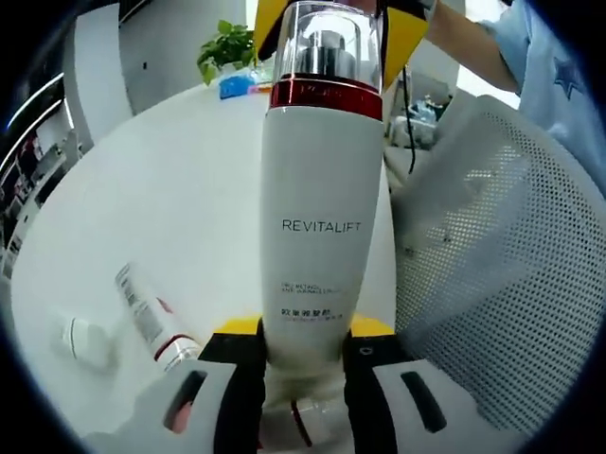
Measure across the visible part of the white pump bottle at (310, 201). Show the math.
Real size ≈ 3.7 cm
Edge pixels: (260, 200), (376, 204)
Size in the image = sqrt((376 - 260)^2 + (204 - 200)^2) = 116 px
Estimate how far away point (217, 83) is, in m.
0.891
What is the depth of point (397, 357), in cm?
6.1
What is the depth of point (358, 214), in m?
0.060
